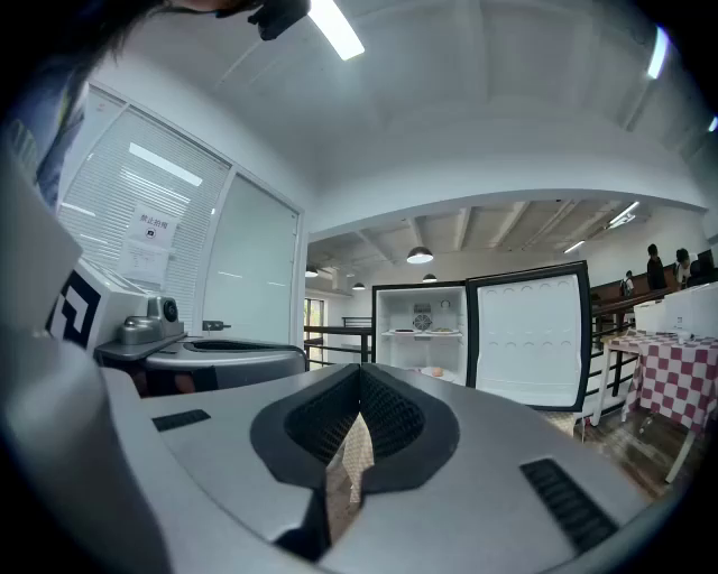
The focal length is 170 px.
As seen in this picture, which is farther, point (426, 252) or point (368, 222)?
point (426, 252)

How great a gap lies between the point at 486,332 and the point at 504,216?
4415 millimetres

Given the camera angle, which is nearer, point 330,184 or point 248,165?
point 248,165

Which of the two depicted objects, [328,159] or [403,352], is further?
[328,159]

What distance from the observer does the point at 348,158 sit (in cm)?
218.0

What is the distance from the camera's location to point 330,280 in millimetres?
5479

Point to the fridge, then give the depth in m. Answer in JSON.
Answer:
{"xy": [420, 331], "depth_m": 0.719}

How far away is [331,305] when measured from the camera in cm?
534.8

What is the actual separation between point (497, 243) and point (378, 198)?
14.524ft

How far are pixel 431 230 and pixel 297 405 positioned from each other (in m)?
4.750

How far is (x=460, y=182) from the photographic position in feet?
4.734

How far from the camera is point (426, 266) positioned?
5038 millimetres

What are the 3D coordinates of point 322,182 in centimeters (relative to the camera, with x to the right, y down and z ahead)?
(-57.3, -149.6, 230.4)

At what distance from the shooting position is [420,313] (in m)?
0.860

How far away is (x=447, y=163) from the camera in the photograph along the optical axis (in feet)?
5.041

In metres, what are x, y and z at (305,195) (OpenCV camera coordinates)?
(-0.745, -1.165, 2.094)

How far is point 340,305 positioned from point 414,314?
462.7 centimetres

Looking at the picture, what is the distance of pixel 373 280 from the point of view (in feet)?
17.893
